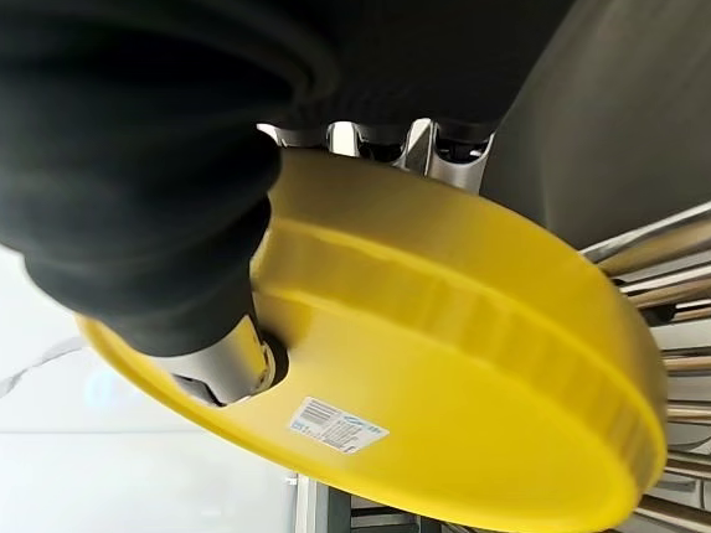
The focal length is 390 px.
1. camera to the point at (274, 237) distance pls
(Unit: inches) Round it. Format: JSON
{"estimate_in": 3}
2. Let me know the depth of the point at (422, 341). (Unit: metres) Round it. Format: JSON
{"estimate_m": 0.08}
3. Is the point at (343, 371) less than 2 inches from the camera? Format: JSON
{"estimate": false}
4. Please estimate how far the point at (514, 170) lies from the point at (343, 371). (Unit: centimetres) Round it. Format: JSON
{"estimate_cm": 11}
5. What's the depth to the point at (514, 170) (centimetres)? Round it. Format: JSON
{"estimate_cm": 17}
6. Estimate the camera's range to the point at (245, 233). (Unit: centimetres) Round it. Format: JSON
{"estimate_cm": 6}
